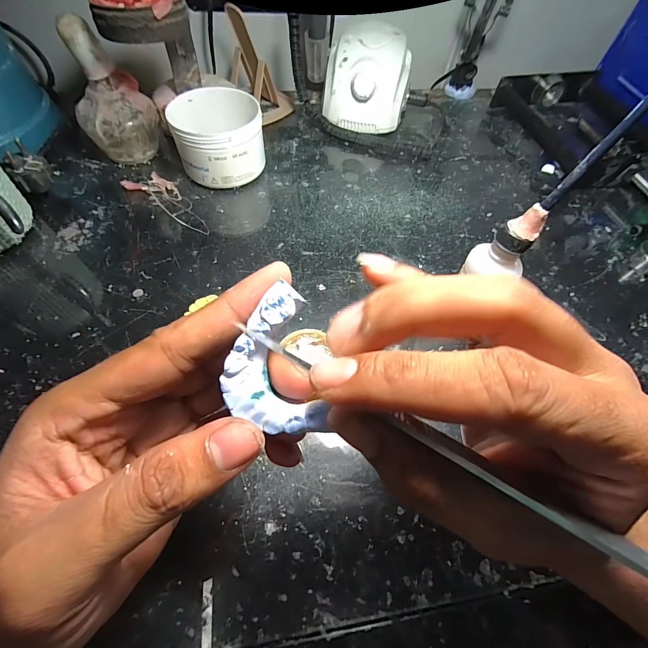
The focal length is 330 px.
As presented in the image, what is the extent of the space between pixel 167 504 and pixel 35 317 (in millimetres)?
263

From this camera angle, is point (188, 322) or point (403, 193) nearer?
point (188, 322)

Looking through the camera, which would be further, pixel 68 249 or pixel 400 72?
pixel 400 72

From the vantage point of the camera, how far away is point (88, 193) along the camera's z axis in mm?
346

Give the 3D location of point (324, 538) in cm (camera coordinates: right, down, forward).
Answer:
(0.0, 13.1, 20.0)

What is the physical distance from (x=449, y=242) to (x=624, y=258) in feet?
0.581

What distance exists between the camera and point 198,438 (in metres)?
0.103

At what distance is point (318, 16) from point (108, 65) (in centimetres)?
24.5

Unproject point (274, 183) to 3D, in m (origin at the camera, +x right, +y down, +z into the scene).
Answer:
(-0.056, -0.158, 0.371)

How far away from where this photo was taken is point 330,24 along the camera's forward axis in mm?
417

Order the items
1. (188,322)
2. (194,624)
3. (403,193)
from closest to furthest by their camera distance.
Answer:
(188,322), (194,624), (403,193)

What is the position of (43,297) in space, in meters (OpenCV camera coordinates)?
(-0.238, -0.022, 0.278)

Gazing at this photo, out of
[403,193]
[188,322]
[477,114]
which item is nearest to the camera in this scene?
[188,322]

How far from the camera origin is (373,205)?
364 millimetres

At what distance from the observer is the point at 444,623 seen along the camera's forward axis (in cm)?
18.4

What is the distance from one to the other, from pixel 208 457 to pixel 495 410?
0.268 ft

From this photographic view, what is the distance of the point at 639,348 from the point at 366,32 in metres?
0.454

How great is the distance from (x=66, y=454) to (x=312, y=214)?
30.0 cm

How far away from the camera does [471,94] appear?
19.49 inches

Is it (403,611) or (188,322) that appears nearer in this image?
(188,322)

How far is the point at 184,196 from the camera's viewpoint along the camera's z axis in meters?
0.348

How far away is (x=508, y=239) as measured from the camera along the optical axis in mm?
208

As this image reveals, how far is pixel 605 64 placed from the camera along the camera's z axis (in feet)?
1.579
